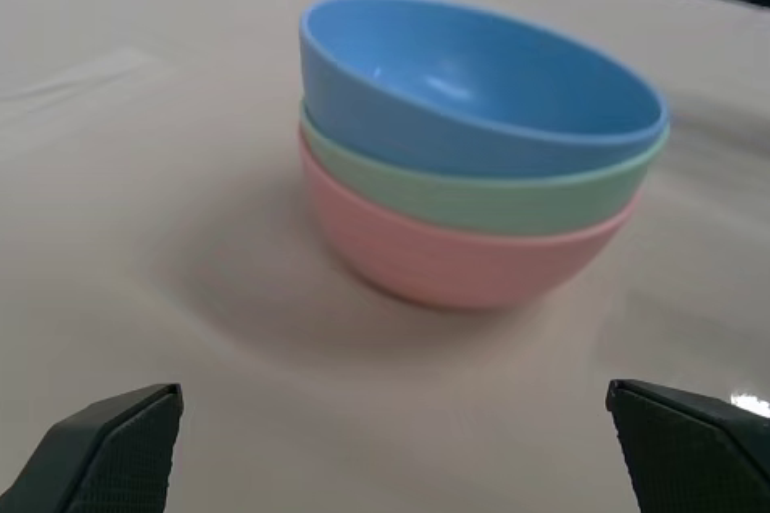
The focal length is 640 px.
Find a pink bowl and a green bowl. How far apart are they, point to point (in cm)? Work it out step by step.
Pink bowl: at (441, 257), depth ≈ 21.7 cm
Green bowl: at (468, 191), depth ≈ 19.7 cm
Offset across the image ≈ 1.9 cm
Depth offset = 21.7 - 19.7 = 2.0 cm
Straight-line distance = √(offset across the image² + depth offset²) = √(1.9² + 2.0²) = 2.8 cm
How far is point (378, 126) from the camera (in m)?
0.200
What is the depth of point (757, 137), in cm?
41.2
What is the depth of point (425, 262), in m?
0.222
